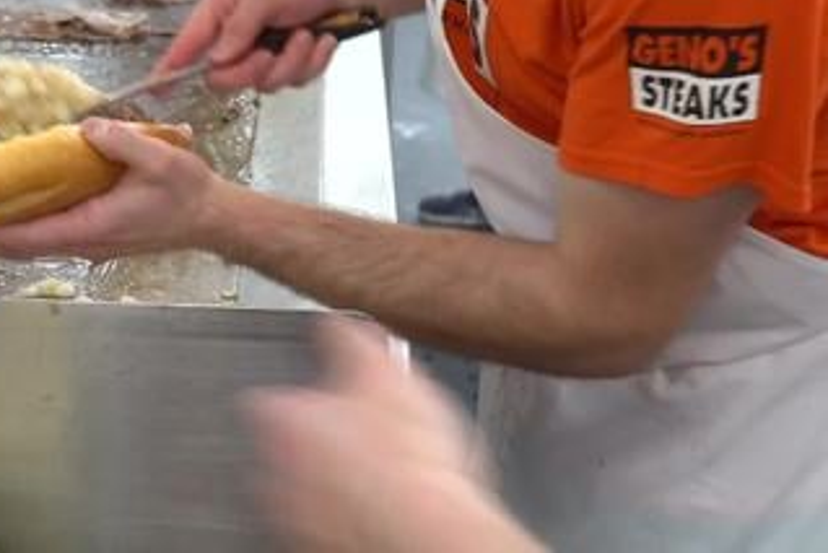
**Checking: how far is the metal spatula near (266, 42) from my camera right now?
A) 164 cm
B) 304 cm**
A

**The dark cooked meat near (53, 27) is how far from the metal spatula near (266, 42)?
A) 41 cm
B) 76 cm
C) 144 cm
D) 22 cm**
A

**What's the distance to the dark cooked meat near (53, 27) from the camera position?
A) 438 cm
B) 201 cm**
B

